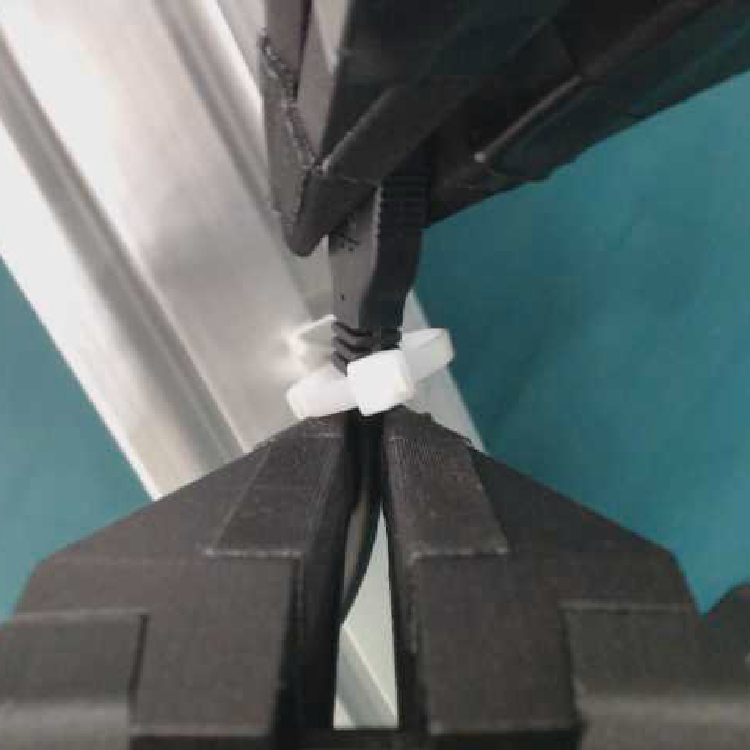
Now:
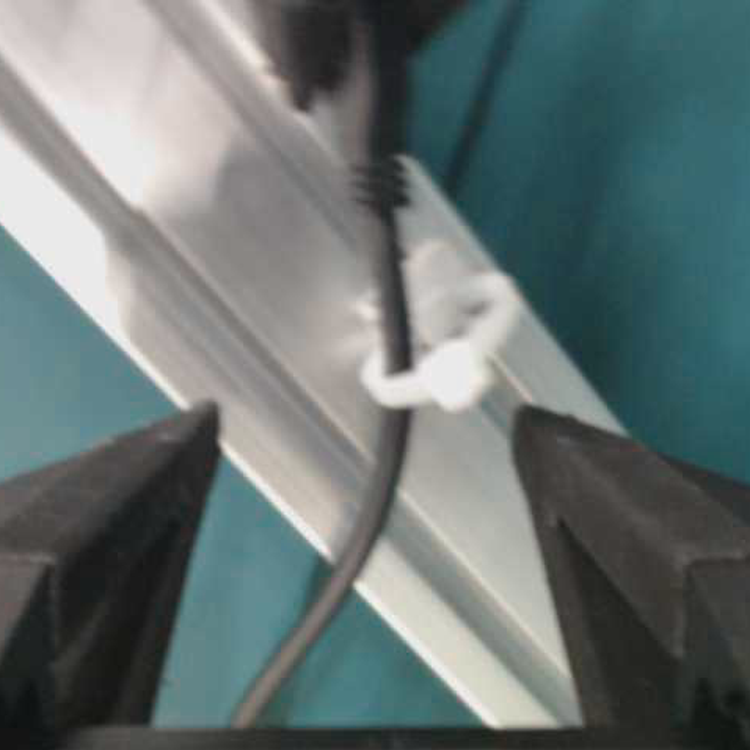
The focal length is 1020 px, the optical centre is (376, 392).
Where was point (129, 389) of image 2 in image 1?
[42, 360]
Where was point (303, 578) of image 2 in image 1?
hidden
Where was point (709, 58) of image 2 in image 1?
[695, 187]
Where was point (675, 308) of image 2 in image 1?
[599, 413]
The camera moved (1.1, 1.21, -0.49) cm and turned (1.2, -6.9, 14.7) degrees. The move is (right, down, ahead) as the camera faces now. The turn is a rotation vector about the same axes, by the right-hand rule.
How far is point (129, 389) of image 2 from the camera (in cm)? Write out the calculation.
Same point in image 1: (42, 360)
Lens distortion: small
Without the rotation = (42, 360) rotated by (-1.2, 6.9, -14.7) degrees = (177, 450)
Shift in y = 450 − 389 = 61 px
Pixels from centre = 450 − 392 = 58 px
Depth = (focal length × move down − pixels from centre × move ahead) / shift = (1020 × 1.21 − 58 × (-0.49)) / 61 = (1234.2 − (-28.42)) / 61 = 1262.62 / 61 = 20.7 cm
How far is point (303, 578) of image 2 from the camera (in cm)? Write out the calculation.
Same point in image 1: hidden, so can't triangulate
Estimated depth ≈ 22.6 cm
